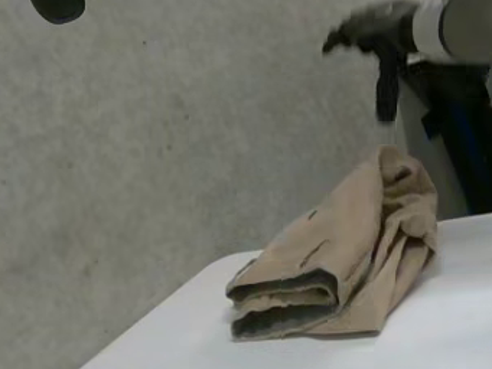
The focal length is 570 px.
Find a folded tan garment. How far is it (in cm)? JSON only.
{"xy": [339, 260], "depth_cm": 57.8}
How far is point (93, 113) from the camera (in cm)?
84.4
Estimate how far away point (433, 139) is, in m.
1.900
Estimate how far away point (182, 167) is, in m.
0.963
